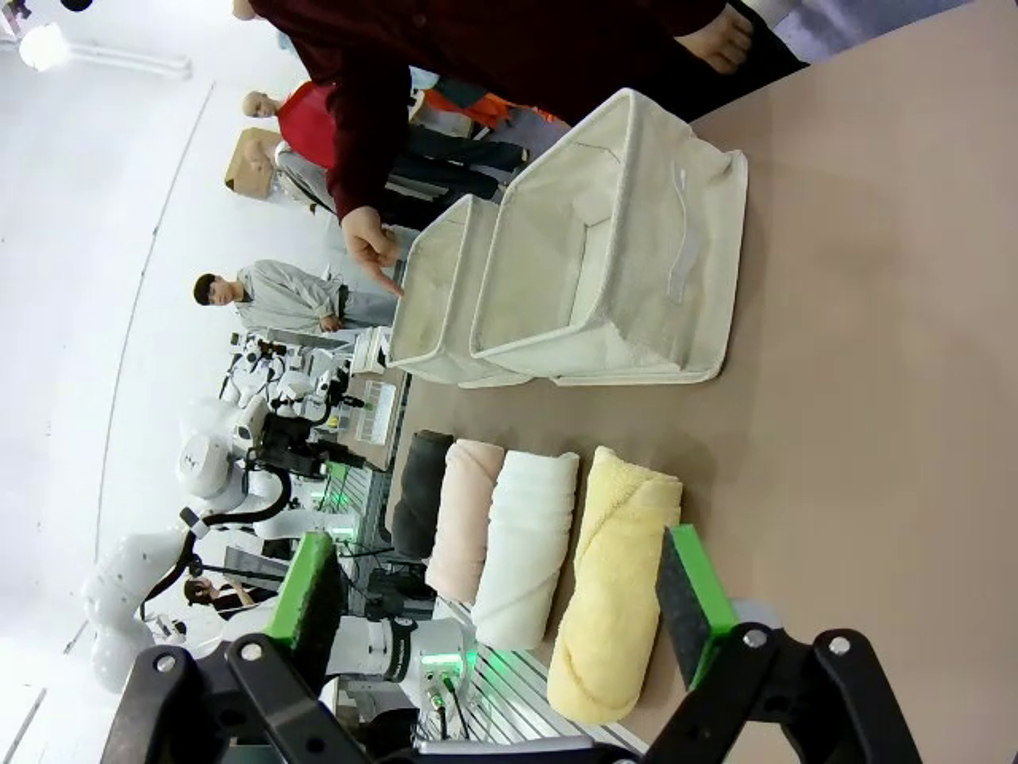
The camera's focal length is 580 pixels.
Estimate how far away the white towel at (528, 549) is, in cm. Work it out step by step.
Physical span ≈ 7.8 cm
Edges: (489, 543), (564, 556)
Span in pixels = √((564 − 489)² + (556 − 543)²) = 76 px
Depth = focal length × physical span ÷ span in pixels = 580 × 7.8 ÷ 76 = 59.5 cm
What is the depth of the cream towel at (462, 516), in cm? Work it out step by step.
Physical span ≈ 21.0 cm
Edges: (448, 597), (477, 442)
Span in pixels = √((477 − 448)² + (597 − 442)²) = 158 px
Depth = focal length × physical span ÷ span in pixels = 580 × 21.0 ÷ 158 = 77.1 cm
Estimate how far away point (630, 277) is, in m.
0.415
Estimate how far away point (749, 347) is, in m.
0.433
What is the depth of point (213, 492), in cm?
89.0
